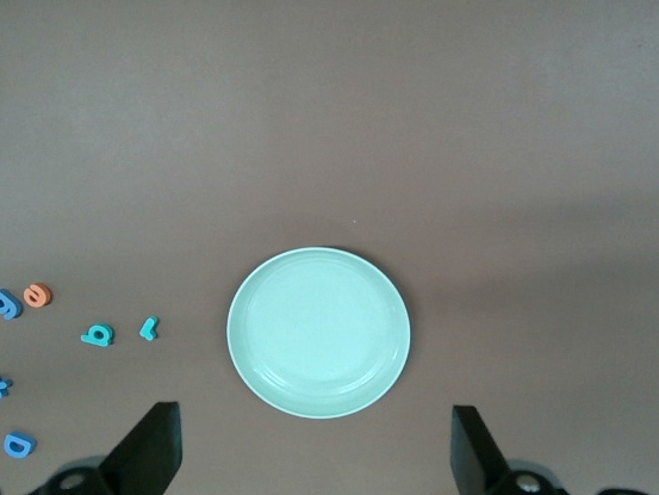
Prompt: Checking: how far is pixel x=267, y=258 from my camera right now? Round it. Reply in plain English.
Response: From the look of it, pixel x=267, y=258 is 0.51 m from the camera.

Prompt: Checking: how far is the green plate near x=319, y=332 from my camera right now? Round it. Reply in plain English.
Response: From the look of it, the green plate near x=319, y=332 is 0.52 m from the camera.

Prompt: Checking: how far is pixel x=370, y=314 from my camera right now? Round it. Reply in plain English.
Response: From the look of it, pixel x=370, y=314 is 0.51 m from the camera.

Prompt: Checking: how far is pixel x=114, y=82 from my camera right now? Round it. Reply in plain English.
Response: From the look of it, pixel x=114, y=82 is 0.49 m from the camera.

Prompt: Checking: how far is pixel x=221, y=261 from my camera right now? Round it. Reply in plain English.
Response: From the look of it, pixel x=221, y=261 is 0.52 m from the camera.

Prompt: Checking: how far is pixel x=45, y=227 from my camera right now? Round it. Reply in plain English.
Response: From the look of it, pixel x=45, y=227 is 0.53 m from the camera.

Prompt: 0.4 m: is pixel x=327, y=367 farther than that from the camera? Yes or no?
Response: Yes.

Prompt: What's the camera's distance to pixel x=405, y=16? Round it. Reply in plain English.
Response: The estimated depth of pixel x=405, y=16 from the camera is 0.45 m.

